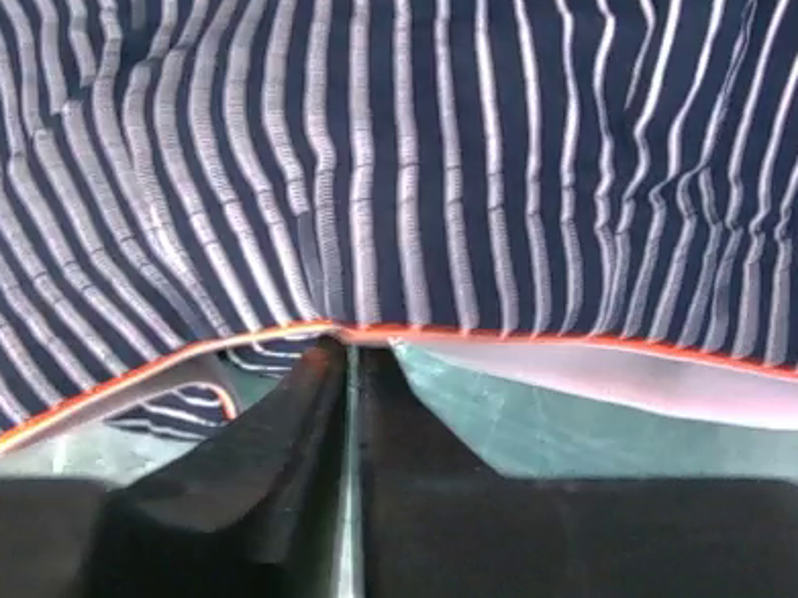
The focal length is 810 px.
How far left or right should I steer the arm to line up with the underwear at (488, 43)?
2.3 cm right
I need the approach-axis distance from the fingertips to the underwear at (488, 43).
2.9 cm
